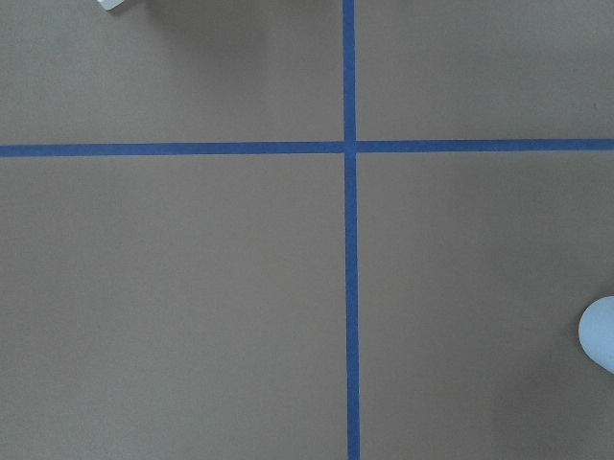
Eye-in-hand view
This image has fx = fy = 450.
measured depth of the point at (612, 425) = 363 millimeters
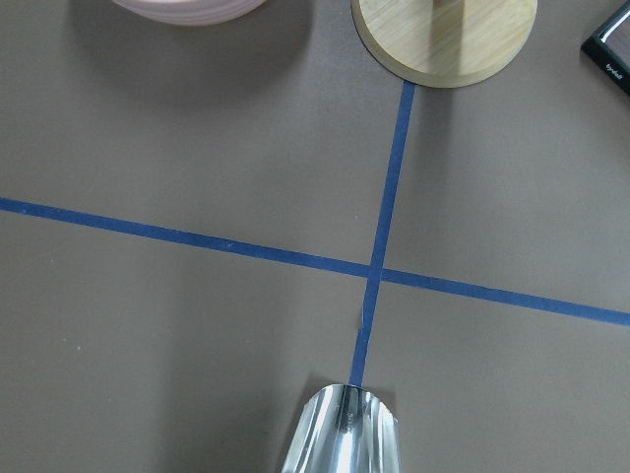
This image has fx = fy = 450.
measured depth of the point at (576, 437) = 355 millimeters
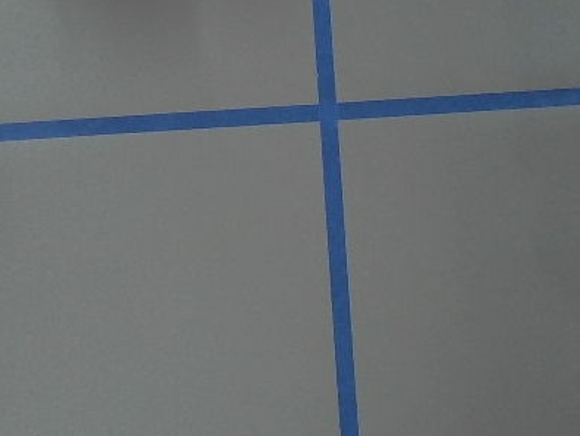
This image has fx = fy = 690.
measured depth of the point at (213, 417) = 376 millimeters
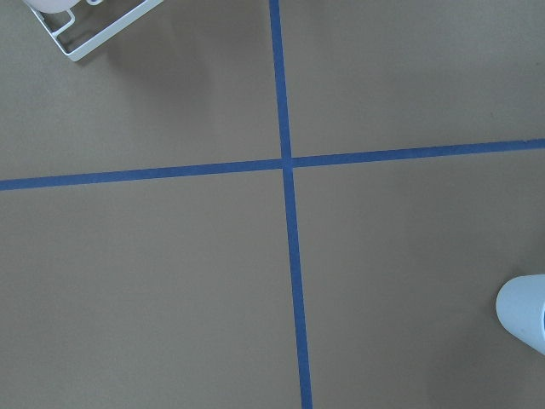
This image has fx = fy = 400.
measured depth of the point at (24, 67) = 393 millimeters
